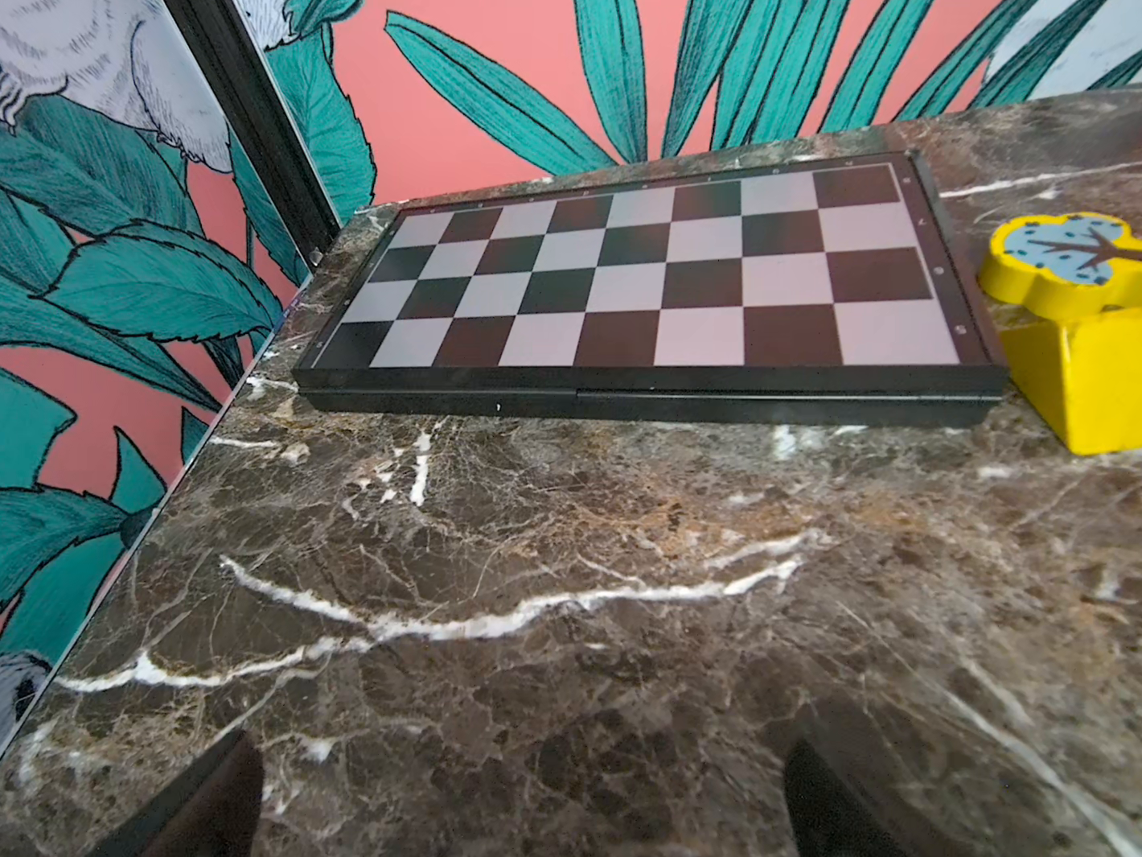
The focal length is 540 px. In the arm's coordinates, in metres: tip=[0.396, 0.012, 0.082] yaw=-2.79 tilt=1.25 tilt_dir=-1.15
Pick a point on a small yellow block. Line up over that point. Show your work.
Small yellow block: at (1071, 268)
Where the gripper would land: (574, 841)
Error right in the picture ≈ 0.207 m
Error up in the picture ≈ 0.160 m
Picture right, in the arm's axes = (cos(yaw), sin(yaw)) = (cos(-2.79), sin(-2.79)) = (-0.939, -0.344)
Picture up, in the arm's axes = (-sin(yaw), cos(yaw)) = (0.344, -0.939)
Move = error right × picture right + error up × picture up = 0.207 × (-0.939, -0.344) + 0.160 × (0.344, -0.939) = (-0.139, -0.221) m
Target = tip + move = (0.396, 0.012) + (-0.139, -0.221) = (0.257, -0.209) m
Distance to move = √((-0.139)² + (-0.221)²) = 0.261 m
Lined up before the move (within 0.02 m)? 0.261 ≥ 0.02, so no
